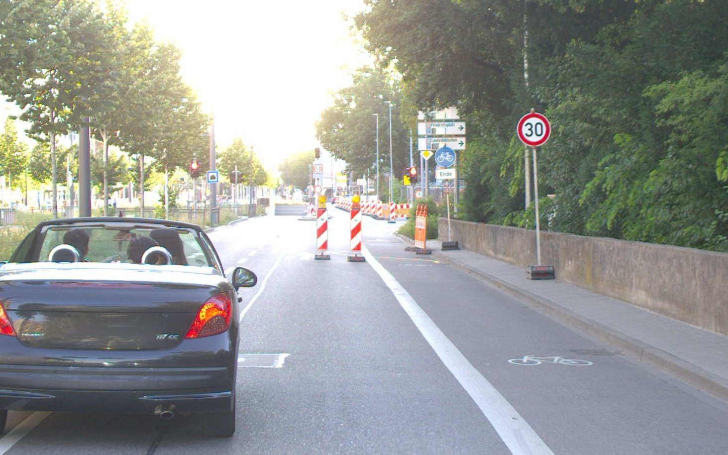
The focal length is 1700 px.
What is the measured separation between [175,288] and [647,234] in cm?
1597

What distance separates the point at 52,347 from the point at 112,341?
13.7 inches

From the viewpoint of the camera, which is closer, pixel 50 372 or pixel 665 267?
pixel 50 372

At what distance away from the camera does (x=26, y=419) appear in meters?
9.75

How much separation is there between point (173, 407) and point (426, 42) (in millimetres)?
35297

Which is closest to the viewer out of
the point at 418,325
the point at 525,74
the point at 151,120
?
the point at 418,325

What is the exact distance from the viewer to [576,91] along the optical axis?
105ft

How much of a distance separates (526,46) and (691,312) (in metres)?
23.1

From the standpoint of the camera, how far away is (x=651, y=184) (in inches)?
988

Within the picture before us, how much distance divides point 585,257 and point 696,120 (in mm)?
5745

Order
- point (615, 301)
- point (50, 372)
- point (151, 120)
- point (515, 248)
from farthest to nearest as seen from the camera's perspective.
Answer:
point (151, 120)
point (515, 248)
point (615, 301)
point (50, 372)

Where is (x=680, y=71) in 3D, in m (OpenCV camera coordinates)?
(4.78, -2.33, 25.74)

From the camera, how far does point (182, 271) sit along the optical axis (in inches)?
425

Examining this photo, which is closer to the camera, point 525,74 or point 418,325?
point 418,325

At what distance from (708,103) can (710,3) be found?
3.80 meters

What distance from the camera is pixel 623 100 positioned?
26.2 m

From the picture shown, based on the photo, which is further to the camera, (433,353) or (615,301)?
(615,301)

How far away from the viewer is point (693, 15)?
25.3m

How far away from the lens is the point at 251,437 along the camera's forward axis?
10.7 m

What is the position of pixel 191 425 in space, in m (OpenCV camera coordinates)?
(-0.99, 1.13, 9.84)

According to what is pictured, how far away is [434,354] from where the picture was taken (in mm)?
16961

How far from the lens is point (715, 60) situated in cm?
2557

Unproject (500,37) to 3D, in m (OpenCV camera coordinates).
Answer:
(3.94, -5.45, 49.27)
